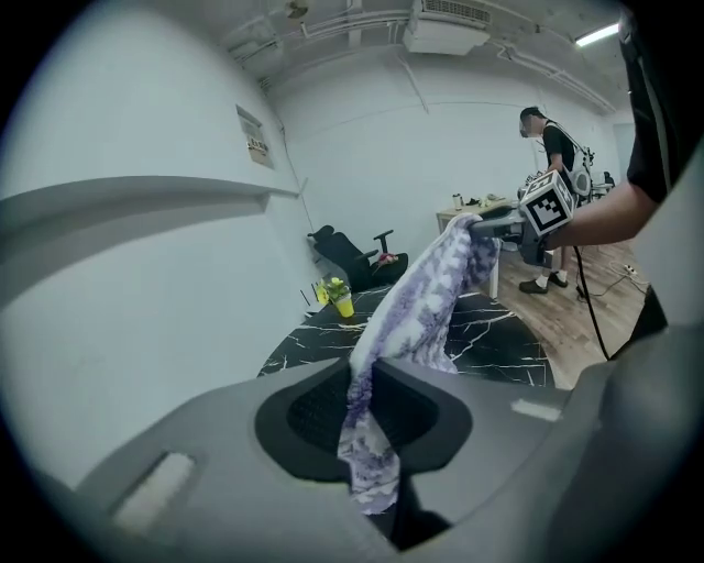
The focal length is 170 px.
* **the surface at (271, 195) to the surface at (264, 207) straight line:** 12 cm
* **distance from the surface at (353, 138) to the surface at (252, 217):** 146 cm
* **the surface at (271, 195) camera range:** 121 cm
* **the surface at (246, 232) depth estimate:** 96 cm
* **the surface at (353, 138) or the surface at (252, 217) in front:** the surface at (252, 217)
